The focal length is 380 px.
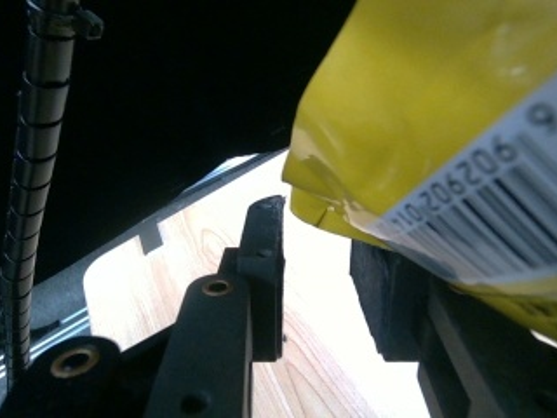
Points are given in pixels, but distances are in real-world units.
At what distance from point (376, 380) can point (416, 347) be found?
0.570 ft

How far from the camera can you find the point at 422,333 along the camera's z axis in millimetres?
78

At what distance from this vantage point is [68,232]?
46.22 inches

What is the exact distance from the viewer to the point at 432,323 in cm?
7.5

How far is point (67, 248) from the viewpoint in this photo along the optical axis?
1.213 meters

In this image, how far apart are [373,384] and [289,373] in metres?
0.055

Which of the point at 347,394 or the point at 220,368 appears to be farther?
the point at 347,394

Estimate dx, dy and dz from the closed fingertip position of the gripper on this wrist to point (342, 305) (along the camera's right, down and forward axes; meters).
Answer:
(0.035, 0.064, 0.164)

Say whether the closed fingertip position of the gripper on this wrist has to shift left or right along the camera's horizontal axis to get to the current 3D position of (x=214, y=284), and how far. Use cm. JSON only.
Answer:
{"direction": "left", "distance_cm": 2.4}

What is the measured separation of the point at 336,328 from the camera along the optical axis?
0.871ft

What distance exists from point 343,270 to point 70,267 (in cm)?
135.2

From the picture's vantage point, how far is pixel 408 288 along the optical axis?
0.258 ft

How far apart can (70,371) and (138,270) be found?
32.1 cm

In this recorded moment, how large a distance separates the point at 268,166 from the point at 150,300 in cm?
18.3

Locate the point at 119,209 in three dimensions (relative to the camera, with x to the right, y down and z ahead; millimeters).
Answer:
(-489, 2, 1175)

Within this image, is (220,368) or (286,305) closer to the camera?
(220,368)

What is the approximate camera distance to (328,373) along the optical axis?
0.245 m

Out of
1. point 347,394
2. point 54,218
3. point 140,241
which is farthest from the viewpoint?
point 54,218

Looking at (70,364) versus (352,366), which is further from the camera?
(352,366)

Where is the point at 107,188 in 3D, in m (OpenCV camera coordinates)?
(-0.497, -0.058, 1.109)

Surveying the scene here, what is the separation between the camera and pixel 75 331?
3.855ft

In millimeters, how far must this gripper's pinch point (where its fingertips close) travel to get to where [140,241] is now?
317

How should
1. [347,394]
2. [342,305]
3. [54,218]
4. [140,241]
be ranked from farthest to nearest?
[54,218] → [140,241] → [342,305] → [347,394]

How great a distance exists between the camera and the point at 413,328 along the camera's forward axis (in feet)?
0.264

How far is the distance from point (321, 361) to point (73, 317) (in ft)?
3.923

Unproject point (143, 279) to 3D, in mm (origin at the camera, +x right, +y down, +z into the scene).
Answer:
(-124, 65, 351)

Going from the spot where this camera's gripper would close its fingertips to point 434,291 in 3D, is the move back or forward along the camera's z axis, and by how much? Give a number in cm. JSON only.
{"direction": "back", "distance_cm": 3.9}
